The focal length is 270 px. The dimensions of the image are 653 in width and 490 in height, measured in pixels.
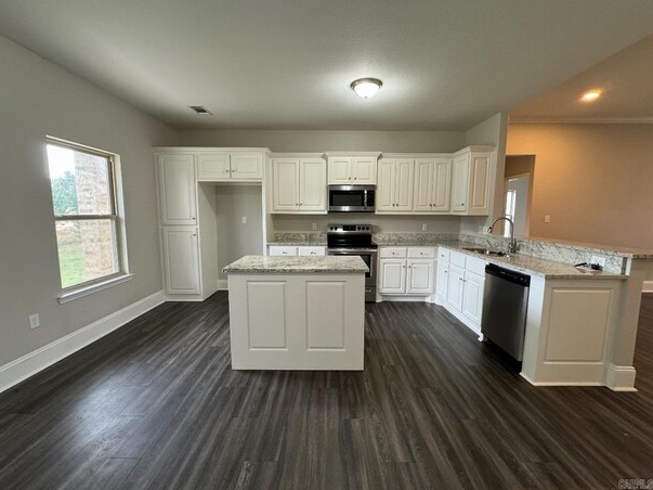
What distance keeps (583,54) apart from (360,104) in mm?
2133

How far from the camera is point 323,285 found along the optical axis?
2310 millimetres

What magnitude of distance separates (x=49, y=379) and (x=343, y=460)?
8.35 ft

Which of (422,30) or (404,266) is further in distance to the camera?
(404,266)

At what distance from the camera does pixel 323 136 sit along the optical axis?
4626mm

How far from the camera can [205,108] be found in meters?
3.64

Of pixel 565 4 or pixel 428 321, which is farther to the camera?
pixel 428 321

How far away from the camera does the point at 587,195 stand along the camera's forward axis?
15.3 feet

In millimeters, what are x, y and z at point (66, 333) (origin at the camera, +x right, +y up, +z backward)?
(-2580, -878, -2638)

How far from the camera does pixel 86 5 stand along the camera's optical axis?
1783mm

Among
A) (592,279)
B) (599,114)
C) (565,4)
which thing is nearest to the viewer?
(565,4)

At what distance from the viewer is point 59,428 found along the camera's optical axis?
1737 mm

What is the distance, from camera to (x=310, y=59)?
2415 millimetres

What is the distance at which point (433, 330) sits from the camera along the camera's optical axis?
3.25 metres

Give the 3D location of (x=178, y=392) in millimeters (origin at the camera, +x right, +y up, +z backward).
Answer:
(-1165, -1164, -2088)

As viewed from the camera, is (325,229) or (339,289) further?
(325,229)

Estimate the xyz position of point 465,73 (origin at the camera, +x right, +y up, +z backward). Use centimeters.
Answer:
(139, 171, -266)

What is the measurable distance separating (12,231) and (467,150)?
5.14 metres

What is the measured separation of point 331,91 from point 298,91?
39cm

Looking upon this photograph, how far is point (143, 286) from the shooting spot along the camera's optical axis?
3777mm

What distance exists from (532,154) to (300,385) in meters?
5.27

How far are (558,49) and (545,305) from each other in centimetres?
214

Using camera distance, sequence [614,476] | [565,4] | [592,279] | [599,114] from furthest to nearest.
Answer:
[599,114] > [592,279] > [565,4] > [614,476]
